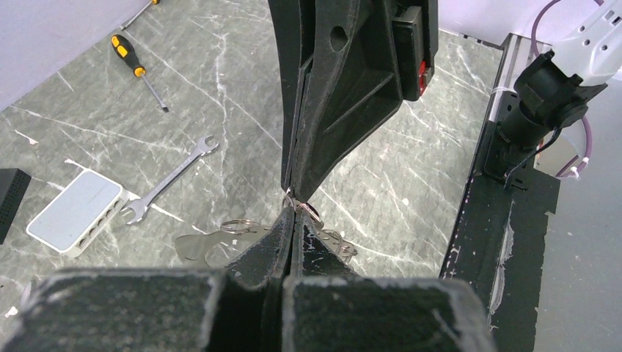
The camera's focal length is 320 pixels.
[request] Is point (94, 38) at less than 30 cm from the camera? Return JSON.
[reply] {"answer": false}
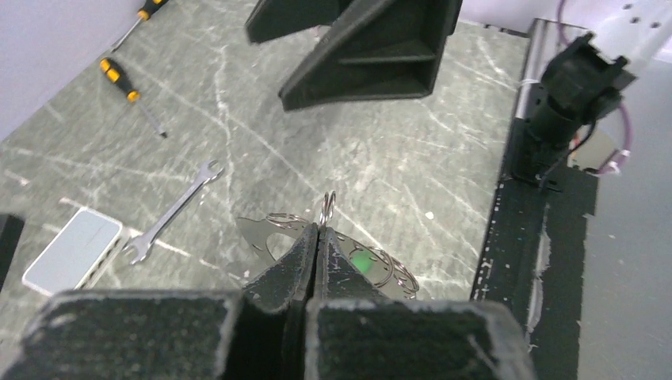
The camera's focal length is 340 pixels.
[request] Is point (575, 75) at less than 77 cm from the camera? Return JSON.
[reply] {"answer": true}
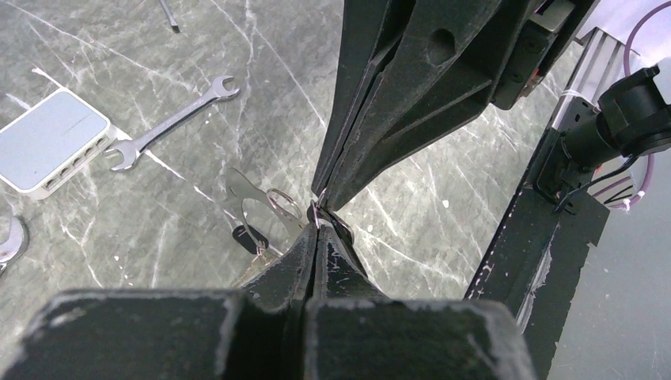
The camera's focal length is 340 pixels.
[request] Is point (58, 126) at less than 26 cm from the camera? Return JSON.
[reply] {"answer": false}
